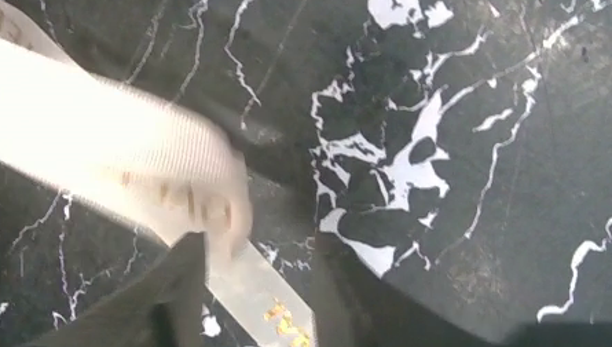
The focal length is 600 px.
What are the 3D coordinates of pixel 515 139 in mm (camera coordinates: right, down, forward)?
(63, -10, 185)

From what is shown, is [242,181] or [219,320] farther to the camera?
[219,320]

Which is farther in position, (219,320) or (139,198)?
(219,320)

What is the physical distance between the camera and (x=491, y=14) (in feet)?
0.58

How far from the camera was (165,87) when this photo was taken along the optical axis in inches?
7.81

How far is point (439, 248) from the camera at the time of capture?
0.647ft

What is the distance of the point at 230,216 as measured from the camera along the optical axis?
0.18 metres

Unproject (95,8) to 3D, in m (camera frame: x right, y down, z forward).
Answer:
(-0.071, -0.055, 0.195)

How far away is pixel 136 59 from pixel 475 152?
114mm

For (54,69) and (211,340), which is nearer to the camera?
(54,69)

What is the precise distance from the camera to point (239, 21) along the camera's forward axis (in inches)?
7.43

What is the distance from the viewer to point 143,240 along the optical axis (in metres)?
0.21

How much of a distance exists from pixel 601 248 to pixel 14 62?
6.93 inches

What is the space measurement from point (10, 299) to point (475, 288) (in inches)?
7.00

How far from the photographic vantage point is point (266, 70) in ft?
0.63

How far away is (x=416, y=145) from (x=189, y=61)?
0.08 m

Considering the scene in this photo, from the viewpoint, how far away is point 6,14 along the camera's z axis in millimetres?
179

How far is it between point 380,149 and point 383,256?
0.120 ft

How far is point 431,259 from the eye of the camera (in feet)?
0.65

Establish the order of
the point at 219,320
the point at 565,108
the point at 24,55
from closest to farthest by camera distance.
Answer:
the point at 24,55
the point at 565,108
the point at 219,320

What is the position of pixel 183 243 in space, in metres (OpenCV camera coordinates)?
(-0.036, 0.020, 0.172)

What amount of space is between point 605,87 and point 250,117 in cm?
10.7

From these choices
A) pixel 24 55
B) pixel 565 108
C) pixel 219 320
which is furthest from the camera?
pixel 219 320
